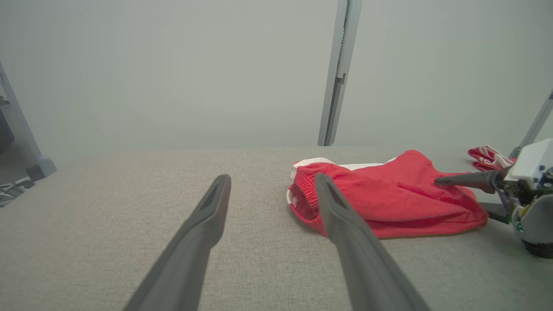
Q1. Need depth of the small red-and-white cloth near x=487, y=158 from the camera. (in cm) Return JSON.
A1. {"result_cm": 41.6}

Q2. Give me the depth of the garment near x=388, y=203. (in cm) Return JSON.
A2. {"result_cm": 24.1}

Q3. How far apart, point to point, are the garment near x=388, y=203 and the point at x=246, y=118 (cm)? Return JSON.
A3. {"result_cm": 56.1}

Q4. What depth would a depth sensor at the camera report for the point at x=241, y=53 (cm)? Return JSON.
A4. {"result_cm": 62.6}

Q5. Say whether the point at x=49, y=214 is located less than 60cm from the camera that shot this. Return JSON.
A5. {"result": true}

